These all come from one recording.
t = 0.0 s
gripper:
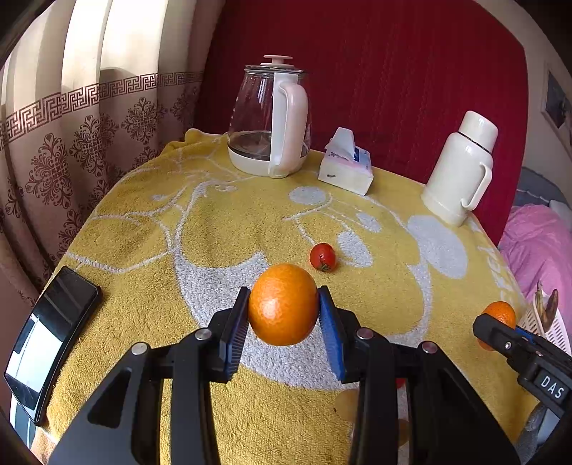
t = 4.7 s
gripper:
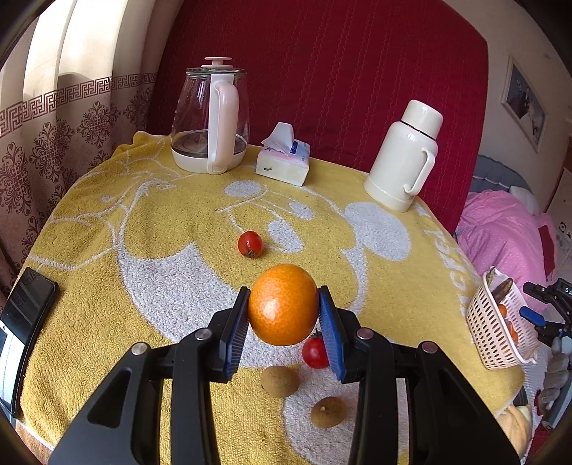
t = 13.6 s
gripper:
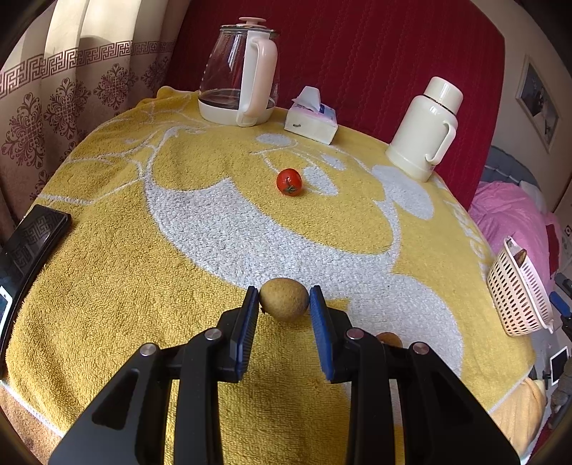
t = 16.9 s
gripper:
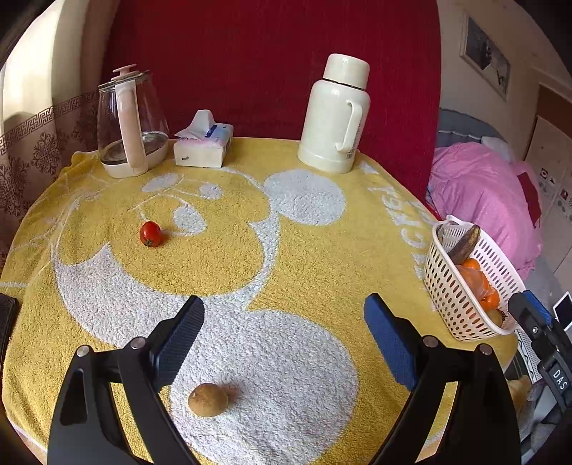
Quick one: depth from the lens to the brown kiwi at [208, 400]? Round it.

11 cm

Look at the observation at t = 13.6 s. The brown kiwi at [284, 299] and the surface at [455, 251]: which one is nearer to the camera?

The brown kiwi at [284, 299]

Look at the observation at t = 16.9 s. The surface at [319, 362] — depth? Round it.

16 cm

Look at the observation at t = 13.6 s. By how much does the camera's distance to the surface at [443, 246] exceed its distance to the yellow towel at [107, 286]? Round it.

15 cm

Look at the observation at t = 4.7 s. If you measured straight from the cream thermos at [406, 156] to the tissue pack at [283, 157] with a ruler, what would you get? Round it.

25 cm

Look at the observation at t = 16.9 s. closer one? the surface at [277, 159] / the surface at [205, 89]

The surface at [277, 159]

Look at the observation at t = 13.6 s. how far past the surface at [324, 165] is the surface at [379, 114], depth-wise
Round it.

51 cm

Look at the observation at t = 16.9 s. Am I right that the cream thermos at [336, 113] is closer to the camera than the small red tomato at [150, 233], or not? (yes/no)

No

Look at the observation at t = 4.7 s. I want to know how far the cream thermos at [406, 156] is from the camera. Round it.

37 cm

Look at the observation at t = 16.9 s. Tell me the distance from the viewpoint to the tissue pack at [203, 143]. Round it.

34 cm

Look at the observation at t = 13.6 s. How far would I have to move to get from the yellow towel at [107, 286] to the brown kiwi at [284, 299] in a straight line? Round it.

12 cm

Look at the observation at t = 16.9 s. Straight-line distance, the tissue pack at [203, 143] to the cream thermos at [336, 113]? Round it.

25 cm

